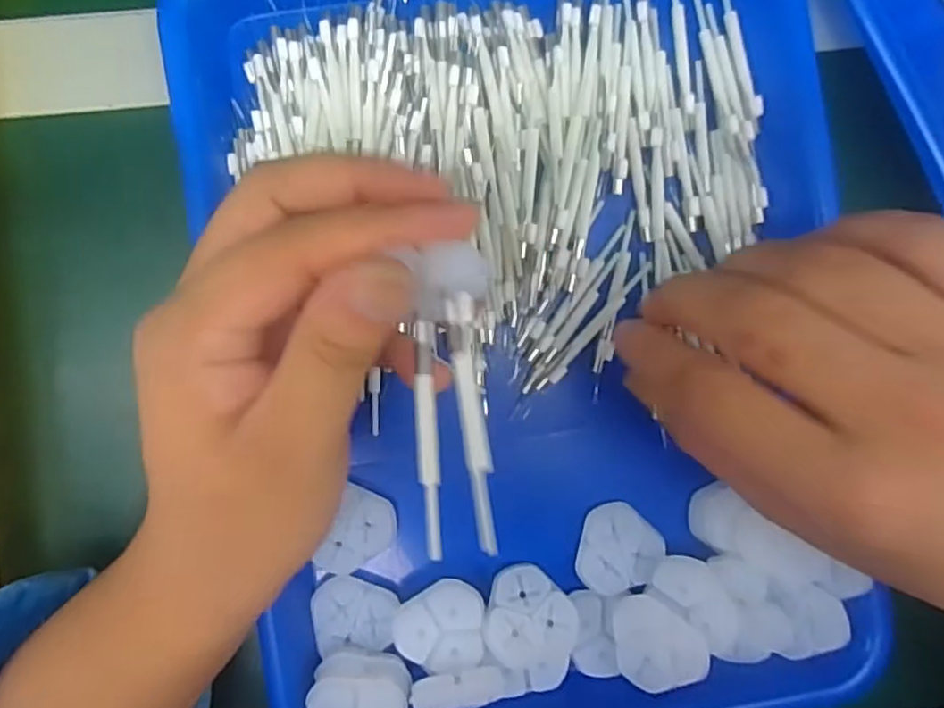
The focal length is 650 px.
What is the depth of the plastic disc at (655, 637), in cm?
26.0
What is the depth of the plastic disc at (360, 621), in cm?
26.9
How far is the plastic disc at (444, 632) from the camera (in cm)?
26.1
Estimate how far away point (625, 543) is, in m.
0.27
